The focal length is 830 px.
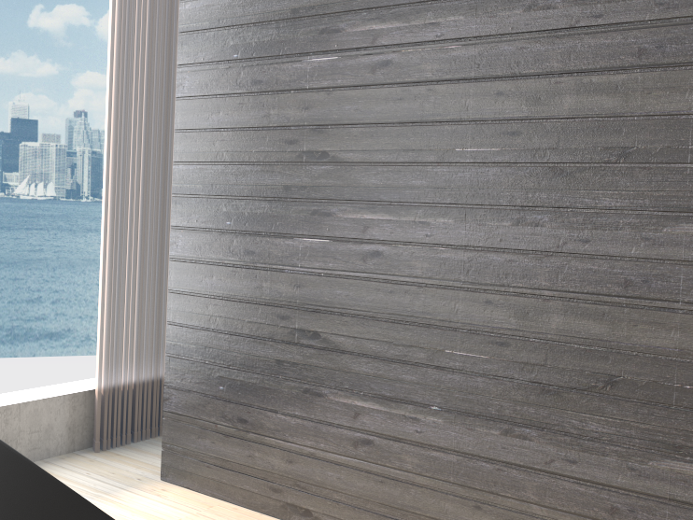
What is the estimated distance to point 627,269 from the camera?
2271mm

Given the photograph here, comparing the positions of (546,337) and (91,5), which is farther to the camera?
(91,5)

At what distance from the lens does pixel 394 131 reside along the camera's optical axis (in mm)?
2657

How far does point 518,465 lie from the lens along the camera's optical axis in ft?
8.05

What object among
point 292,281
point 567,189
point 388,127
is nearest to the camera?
point 567,189

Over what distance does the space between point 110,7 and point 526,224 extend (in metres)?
2.12

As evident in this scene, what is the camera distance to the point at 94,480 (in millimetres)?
3240

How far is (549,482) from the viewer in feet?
7.89

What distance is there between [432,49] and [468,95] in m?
0.20

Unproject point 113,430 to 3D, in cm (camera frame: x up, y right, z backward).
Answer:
(-76, -104, -366)

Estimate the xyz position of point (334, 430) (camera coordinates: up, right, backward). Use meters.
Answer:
(-0.58, -0.04, -2.81)

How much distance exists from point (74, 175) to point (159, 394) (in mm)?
28831

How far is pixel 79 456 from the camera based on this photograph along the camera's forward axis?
11.6ft

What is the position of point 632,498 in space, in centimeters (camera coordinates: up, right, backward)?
(-64, 76, -228)

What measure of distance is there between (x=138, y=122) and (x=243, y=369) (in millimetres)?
1313

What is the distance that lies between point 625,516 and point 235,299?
1.49m

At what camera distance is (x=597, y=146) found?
7.56 ft

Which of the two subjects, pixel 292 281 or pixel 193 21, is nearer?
pixel 292 281

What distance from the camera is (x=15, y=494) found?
1.40m

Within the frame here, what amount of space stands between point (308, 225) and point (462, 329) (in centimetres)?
66

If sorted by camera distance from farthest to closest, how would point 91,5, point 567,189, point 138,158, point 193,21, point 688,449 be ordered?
point 91,5 → point 138,158 → point 193,21 → point 567,189 → point 688,449

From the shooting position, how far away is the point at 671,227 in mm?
2205

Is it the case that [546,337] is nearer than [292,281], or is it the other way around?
[546,337]
